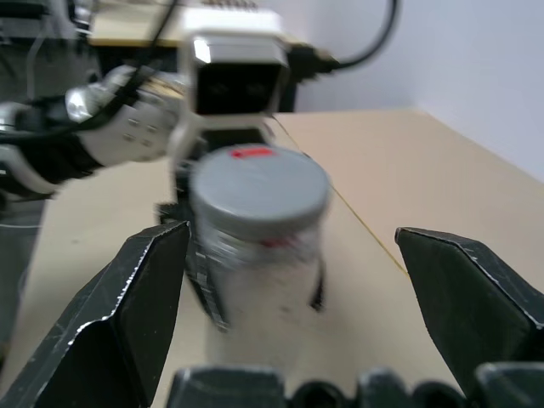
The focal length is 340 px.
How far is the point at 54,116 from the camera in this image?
0.765 ft

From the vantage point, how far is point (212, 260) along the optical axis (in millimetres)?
122

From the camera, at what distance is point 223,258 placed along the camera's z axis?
0.379ft

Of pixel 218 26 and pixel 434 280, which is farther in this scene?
pixel 218 26

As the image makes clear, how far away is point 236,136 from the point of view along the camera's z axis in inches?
7.29

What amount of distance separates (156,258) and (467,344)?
7.0 cm

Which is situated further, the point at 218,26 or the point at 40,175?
the point at 40,175

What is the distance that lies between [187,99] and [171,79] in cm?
7.4

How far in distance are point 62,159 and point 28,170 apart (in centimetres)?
2.5

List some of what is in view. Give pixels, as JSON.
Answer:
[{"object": "lid", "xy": [259, 182]}]

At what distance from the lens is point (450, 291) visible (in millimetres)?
77

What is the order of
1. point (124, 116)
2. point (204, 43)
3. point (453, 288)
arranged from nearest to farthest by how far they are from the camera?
point (453, 288) → point (204, 43) → point (124, 116)

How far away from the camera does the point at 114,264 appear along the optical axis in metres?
0.069

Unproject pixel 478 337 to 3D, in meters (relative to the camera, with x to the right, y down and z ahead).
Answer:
(0.043, 0.028, 0.068)

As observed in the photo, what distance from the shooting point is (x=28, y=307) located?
308 mm

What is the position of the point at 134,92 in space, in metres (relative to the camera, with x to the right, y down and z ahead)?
(-0.085, -0.071, 0.215)

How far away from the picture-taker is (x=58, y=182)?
259 mm

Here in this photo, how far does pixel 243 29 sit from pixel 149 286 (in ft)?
0.413
